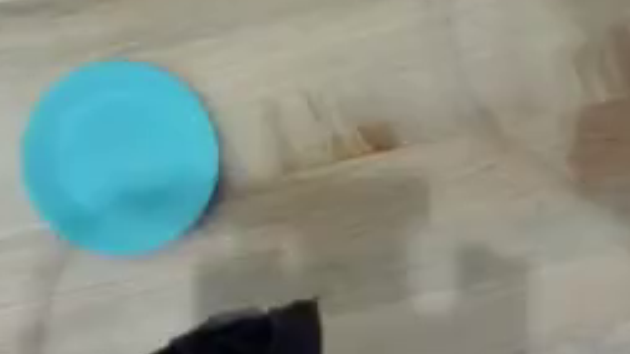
Give me the width of the blue plate located at x=120, y=137, please.
(1) 25 millimeters
(2) 53 millimeters
(3) 114 millimeters
(4) 11 millimeters
(3)
Work out how far the blue plate located at x=120, y=137 is from the camera's viewpoint.
(1) 819 millimeters
(2) 1247 millimeters
(3) 538 millimeters
(4) 1897 millimeters
(3)
